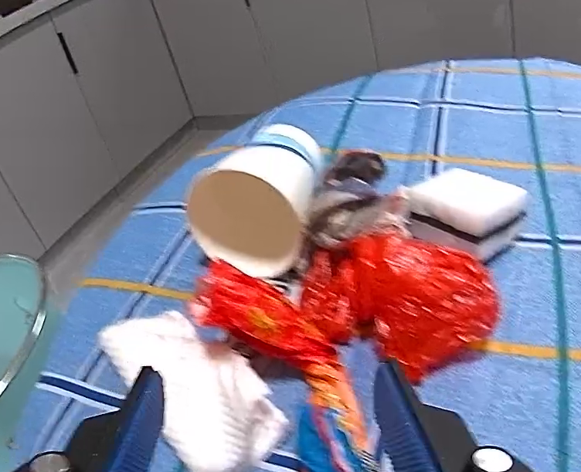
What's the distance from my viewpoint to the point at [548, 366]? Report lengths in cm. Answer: 19.1 cm or so.
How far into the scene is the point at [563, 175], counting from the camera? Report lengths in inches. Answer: Around 11.5 in.
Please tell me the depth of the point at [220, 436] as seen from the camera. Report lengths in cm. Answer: 17.7 cm.
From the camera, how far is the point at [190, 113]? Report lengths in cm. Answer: 189.7 cm or so.
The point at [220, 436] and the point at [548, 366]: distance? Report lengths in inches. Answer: Approximately 5.9 in.
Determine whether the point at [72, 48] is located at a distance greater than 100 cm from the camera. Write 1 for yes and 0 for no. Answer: 1
